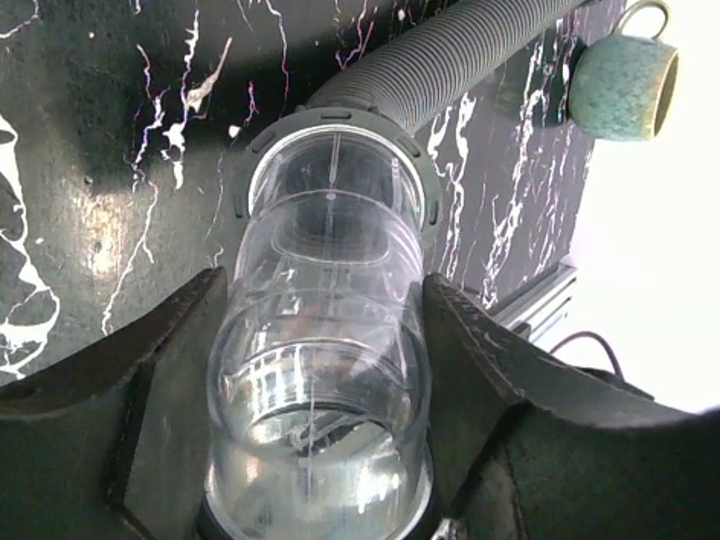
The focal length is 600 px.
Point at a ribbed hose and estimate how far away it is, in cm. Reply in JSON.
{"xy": [418, 73], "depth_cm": 28.1}
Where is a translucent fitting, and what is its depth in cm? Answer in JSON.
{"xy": [319, 368], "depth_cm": 11.5}
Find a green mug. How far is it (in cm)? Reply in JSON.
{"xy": [624, 77], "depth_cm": 56.8}
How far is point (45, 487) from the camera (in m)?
0.06
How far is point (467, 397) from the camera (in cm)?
8.8
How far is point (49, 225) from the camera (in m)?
0.20
